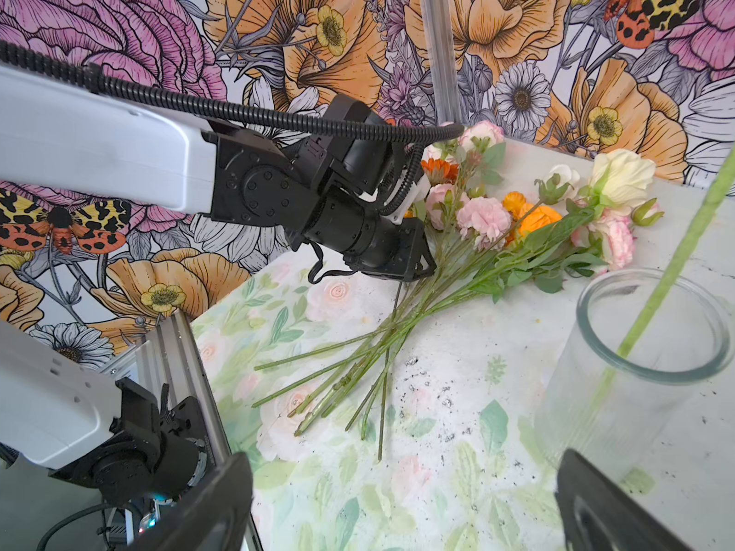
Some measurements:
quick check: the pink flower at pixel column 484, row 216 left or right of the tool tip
right
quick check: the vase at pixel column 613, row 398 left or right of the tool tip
right
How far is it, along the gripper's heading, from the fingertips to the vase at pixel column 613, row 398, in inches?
2.5 inches
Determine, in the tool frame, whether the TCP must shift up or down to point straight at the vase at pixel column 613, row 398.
down
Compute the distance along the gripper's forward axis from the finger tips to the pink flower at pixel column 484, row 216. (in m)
0.371 metres
